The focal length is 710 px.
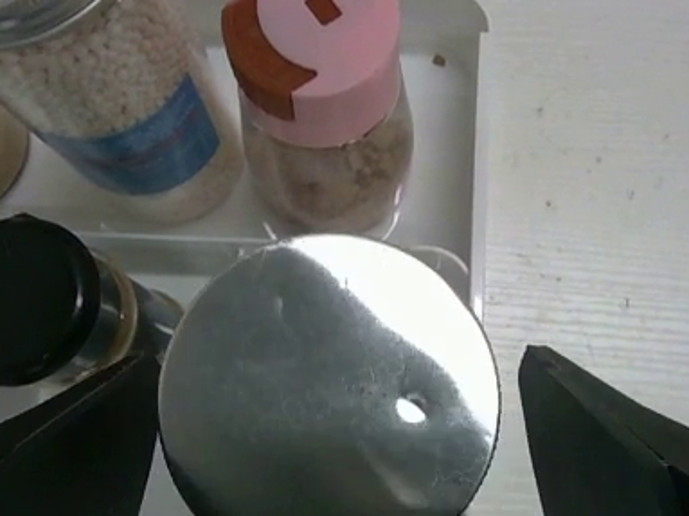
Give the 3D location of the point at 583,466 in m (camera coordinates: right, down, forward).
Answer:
(0.037, 0.032, 0.108)

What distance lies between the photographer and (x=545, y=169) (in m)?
0.285

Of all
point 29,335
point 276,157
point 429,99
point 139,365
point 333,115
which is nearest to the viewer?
point 139,365

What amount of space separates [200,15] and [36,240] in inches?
5.74

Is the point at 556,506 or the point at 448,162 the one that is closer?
the point at 556,506

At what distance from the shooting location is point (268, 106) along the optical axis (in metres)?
0.189

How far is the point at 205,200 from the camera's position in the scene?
0.888ft

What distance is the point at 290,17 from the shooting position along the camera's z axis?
18.3 cm

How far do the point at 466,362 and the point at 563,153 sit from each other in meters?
0.197

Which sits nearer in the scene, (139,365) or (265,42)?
(139,365)

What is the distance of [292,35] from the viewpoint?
18.2cm

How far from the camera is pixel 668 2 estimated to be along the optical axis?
0.302 m

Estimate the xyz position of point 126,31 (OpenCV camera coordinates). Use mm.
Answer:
(-51, -53, 167)

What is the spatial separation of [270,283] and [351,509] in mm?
38

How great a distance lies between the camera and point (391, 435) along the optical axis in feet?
0.363

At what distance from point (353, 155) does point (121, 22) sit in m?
0.080

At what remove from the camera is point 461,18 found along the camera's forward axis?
0.267 meters

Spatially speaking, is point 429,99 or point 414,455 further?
point 429,99

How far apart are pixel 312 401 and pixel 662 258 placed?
0.690 feet

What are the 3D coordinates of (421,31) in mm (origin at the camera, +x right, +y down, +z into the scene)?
(31, -90, 283)

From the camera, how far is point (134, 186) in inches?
9.28

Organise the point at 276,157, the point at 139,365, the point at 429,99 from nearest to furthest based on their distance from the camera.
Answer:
1. the point at 139,365
2. the point at 276,157
3. the point at 429,99

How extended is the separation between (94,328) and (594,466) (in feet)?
0.393
